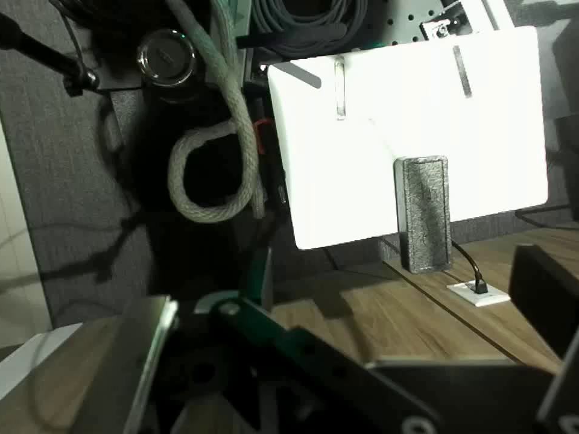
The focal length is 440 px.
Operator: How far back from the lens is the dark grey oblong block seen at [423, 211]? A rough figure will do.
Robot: 479 mm
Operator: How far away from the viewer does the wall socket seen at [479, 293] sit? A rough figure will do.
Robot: 972 mm
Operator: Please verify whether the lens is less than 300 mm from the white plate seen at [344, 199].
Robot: no
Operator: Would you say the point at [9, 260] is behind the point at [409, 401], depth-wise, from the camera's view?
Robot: yes
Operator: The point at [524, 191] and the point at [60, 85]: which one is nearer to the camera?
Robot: the point at [524, 191]
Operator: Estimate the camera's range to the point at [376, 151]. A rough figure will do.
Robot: 476 mm
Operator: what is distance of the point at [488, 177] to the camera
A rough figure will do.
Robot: 489 mm
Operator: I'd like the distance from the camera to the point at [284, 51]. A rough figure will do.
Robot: 470 mm
